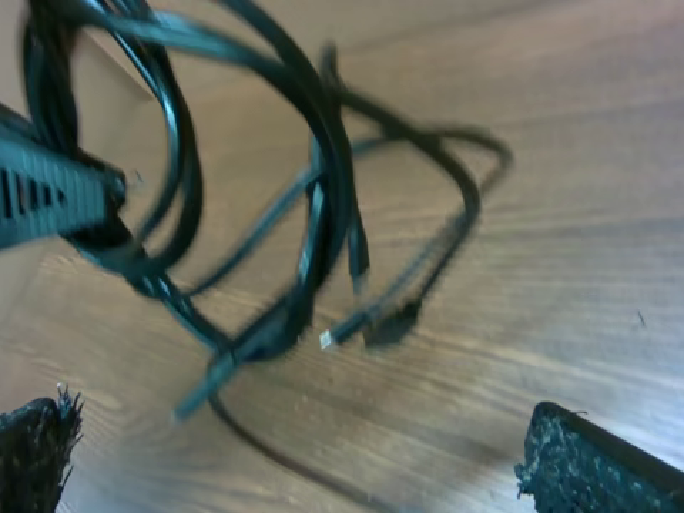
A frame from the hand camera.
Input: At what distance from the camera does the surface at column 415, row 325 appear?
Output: 39 centimeters
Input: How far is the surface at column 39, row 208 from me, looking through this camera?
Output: 16 centimeters
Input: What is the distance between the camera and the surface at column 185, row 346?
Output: 52 centimeters
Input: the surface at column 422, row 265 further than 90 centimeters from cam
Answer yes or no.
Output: no
